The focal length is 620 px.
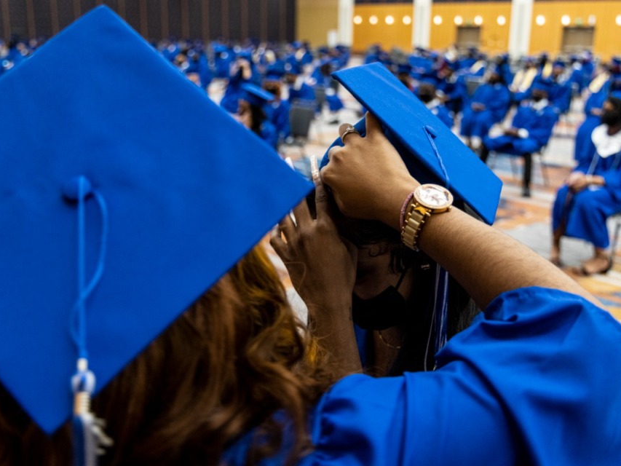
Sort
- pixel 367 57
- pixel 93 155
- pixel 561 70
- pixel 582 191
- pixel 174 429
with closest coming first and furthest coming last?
1. pixel 174 429
2. pixel 93 155
3. pixel 582 191
4. pixel 561 70
5. pixel 367 57

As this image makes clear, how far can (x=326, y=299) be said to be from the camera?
112 centimetres

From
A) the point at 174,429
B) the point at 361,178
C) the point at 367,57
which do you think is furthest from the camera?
the point at 367,57

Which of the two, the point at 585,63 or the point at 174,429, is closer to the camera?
the point at 174,429

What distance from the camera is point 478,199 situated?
3.78 ft

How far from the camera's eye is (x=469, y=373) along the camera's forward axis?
0.71 metres

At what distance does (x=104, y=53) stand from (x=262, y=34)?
34243 mm

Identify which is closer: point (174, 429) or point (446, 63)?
point (174, 429)

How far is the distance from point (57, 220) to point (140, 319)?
0.51 ft

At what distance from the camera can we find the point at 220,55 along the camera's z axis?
69.7 feet

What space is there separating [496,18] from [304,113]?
2597cm

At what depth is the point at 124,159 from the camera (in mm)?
734

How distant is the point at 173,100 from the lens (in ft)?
2.51

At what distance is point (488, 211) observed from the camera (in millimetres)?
1152

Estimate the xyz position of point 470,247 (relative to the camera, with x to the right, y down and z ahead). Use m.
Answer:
(0.22, 0.02, 0.83)

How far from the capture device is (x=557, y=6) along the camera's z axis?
94.7 ft

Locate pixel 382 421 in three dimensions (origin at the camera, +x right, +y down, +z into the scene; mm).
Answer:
(79, 205, 674)

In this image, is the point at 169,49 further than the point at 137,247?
Yes

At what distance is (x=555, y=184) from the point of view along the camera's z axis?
327 inches

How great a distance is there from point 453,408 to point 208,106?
0.46 metres

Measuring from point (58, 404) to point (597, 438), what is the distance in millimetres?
598

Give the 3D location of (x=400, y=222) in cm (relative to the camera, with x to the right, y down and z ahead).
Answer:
(13, -2, 92)

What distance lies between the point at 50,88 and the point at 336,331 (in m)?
0.62
